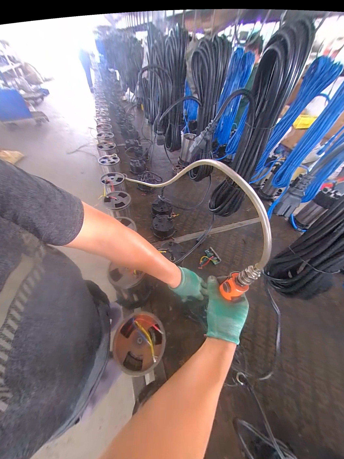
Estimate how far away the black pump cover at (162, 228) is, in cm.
76.4
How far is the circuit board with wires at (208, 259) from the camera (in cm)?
69.7
